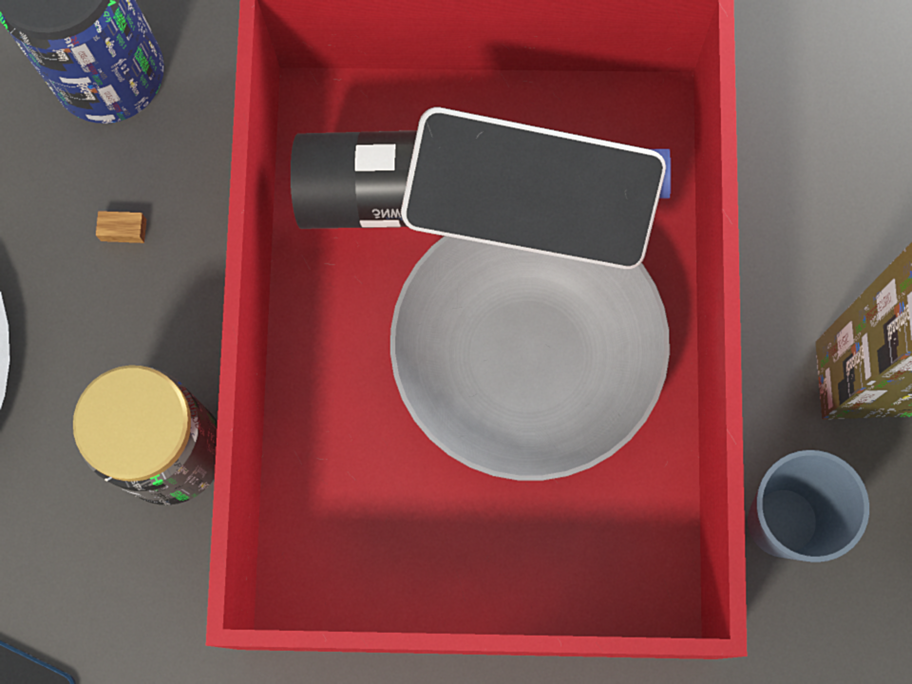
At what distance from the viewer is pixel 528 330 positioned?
1.01m

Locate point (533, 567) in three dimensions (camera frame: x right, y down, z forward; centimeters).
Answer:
(4.9, 14.3, 98.3)

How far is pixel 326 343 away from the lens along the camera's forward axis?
101.6 centimetres

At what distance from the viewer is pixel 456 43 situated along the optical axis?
1.01 metres

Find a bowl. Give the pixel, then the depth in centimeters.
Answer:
(527, 356), 100.8 centimeters

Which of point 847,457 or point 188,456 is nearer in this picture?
point 188,456

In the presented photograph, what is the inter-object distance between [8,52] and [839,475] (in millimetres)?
623

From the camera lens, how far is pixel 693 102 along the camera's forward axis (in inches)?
41.24

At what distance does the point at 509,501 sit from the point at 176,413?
0.23m

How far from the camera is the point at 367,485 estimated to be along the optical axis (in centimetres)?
99.6

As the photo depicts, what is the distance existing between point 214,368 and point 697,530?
33.1 cm

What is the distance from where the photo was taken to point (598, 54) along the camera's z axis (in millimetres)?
1026

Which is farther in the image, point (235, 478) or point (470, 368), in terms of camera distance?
point (470, 368)

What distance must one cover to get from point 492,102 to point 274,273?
0.19m

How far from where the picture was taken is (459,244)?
3.260ft

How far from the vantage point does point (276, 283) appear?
102.6cm

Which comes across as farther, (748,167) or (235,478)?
(748,167)

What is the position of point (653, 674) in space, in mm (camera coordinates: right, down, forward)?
(124, 209, 970)

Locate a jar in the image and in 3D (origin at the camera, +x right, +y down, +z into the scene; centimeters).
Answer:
(146,434), at (-17.8, 5.3, 88.9)
